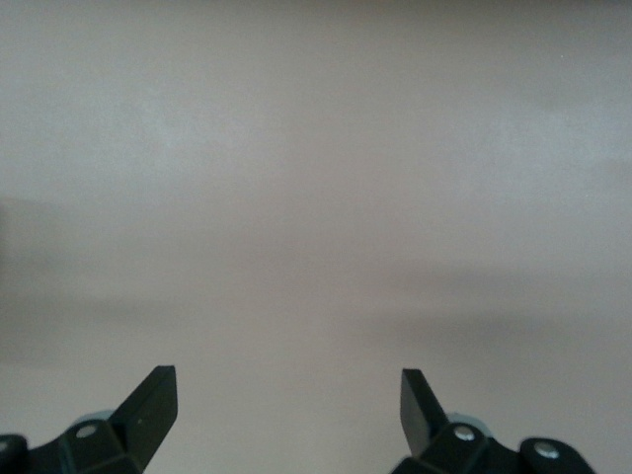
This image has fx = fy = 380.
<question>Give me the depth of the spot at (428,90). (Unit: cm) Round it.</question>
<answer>around 52 cm</answer>
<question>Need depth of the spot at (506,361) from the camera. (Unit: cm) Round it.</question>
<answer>around 57 cm</answer>
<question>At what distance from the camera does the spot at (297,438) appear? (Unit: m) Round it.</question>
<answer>around 0.59 m</answer>
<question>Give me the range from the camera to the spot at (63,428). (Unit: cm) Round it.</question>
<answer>around 58 cm</answer>
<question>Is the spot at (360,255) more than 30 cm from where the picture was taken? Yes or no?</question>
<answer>yes</answer>
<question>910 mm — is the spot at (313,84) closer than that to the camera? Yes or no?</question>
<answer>yes</answer>
